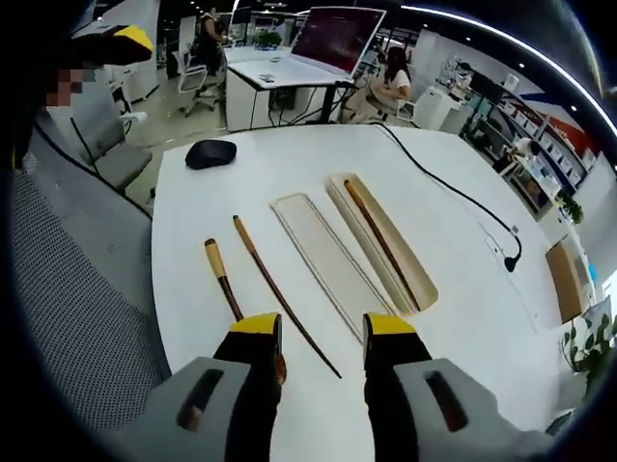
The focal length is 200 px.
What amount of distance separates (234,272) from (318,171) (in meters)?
0.225

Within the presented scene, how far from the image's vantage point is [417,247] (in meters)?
0.281

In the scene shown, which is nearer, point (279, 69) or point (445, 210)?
point (445, 210)

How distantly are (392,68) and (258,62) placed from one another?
5.591 feet

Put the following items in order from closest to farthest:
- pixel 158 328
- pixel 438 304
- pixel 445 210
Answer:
pixel 158 328, pixel 438 304, pixel 445 210

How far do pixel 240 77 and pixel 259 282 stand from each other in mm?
504

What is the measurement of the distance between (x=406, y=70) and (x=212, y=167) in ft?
7.033

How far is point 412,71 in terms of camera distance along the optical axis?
1989mm

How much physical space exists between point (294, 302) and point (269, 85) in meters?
0.404

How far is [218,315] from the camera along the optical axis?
189 millimetres

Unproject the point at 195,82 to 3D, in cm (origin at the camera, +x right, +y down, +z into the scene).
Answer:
(-141.8, -178.9, 171.5)

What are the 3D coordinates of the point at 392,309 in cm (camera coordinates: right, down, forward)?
(10.0, 9.5, 21.9)

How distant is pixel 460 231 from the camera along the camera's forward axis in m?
0.319

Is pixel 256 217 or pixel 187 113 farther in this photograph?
pixel 187 113

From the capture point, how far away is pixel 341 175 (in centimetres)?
32.5

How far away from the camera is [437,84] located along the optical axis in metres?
2.952

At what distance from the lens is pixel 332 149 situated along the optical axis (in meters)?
0.403

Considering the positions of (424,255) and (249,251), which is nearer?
(249,251)

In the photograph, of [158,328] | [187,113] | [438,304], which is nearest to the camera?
[158,328]

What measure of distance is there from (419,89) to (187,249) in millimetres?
3056

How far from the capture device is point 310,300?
0.709 feet

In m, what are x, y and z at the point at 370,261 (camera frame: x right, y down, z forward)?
(0.080, 0.040, 0.254)

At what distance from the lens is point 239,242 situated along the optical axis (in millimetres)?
245
